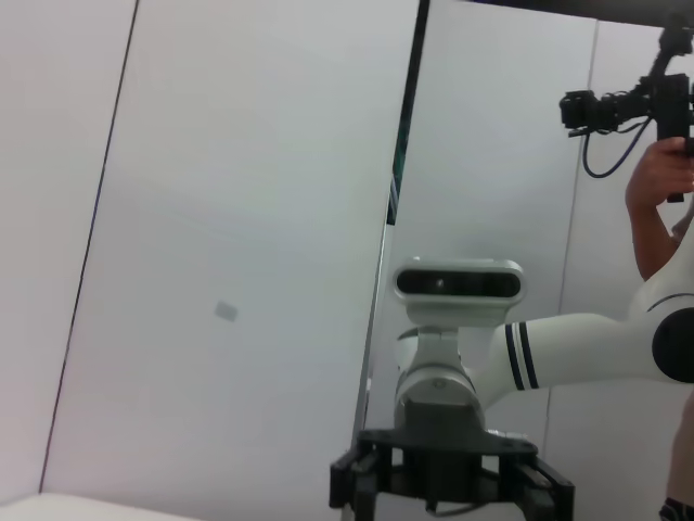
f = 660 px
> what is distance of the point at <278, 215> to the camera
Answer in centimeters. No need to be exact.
90
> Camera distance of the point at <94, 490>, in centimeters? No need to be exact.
84
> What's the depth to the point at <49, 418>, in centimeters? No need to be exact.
83
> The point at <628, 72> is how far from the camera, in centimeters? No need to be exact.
171
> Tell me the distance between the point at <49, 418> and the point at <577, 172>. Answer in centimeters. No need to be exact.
136
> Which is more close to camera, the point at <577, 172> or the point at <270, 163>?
point at <270, 163>
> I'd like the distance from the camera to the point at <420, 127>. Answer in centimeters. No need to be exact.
166
